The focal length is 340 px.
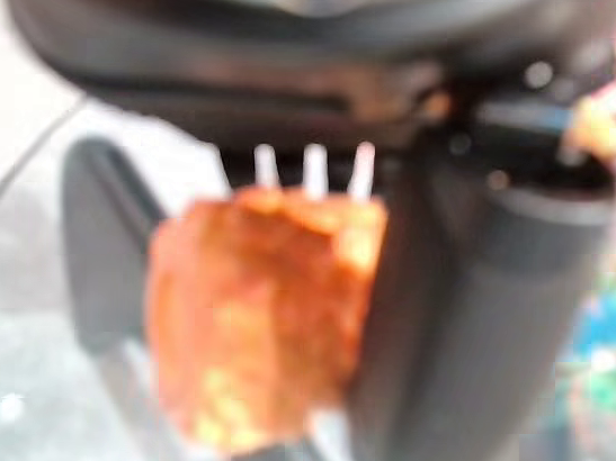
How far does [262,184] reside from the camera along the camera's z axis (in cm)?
11.8

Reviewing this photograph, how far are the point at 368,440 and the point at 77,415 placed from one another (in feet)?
0.570

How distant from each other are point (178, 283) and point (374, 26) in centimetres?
7.2

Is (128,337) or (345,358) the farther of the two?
(128,337)

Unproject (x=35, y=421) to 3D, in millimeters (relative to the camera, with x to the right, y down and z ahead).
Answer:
(-132, 93, 164)

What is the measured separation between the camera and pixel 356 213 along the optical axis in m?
0.109

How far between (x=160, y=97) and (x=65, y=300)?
0.627 ft

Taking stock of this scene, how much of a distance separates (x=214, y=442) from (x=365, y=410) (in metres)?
0.044

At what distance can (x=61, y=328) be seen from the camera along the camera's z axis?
0.191 metres

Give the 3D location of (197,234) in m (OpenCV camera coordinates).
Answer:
(-0.028, 0.001, 0.087)

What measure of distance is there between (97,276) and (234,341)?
0.573ft

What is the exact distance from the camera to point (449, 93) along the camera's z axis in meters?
0.053

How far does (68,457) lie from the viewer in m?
0.162

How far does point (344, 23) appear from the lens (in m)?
0.045

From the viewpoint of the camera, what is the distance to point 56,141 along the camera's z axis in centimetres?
24.9

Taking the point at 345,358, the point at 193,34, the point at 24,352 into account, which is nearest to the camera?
the point at 193,34

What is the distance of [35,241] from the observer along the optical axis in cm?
20.8

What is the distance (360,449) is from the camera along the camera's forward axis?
0.239 feet

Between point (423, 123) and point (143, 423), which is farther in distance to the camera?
point (143, 423)

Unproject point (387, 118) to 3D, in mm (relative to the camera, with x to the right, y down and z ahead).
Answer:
(15, -21, 65)

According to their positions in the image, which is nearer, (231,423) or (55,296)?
(231,423)

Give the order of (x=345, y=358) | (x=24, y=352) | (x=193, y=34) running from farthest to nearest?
(x=24, y=352), (x=345, y=358), (x=193, y=34)

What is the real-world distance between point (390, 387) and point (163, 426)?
17.7cm
